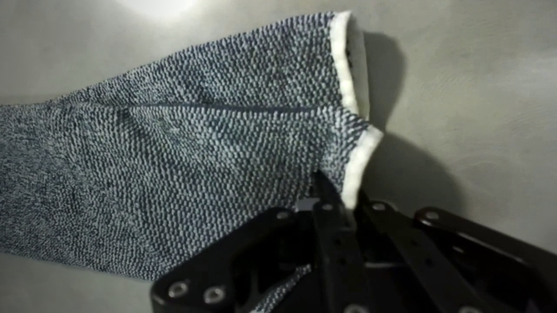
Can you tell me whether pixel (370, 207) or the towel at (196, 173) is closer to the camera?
It looks like pixel (370, 207) is nearer.

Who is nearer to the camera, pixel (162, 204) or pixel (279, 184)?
It's pixel (279, 184).

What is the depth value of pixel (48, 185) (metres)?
0.253 metres or so.

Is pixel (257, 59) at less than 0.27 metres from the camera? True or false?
True

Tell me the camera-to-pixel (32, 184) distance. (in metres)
It's 0.260 metres away.

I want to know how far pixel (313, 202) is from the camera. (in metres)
It's 0.145 metres away.

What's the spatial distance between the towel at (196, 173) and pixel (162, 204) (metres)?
They're about 0.035 metres apart.

